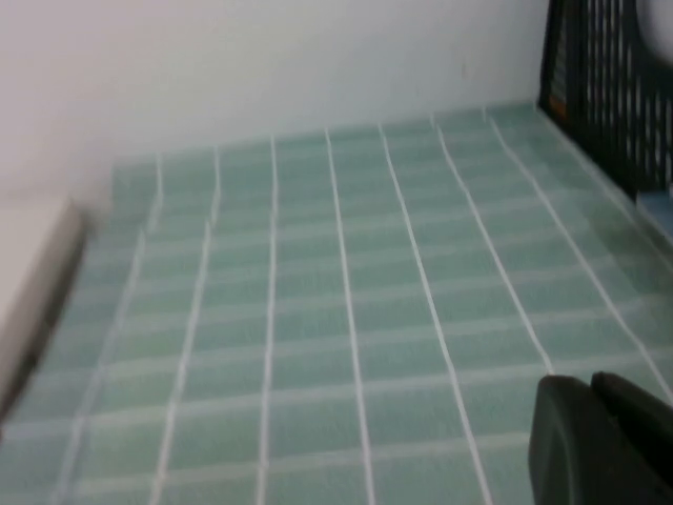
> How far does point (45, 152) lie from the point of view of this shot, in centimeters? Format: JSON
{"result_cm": 56.4}
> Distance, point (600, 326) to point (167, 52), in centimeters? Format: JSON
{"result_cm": 38.6}
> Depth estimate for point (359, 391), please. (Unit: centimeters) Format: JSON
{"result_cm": 33.1}
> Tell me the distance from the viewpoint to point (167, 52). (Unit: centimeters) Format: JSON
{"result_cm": 52.0}
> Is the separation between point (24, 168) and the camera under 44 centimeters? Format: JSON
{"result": false}
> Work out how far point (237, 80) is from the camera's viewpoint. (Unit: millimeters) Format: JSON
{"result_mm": 540}
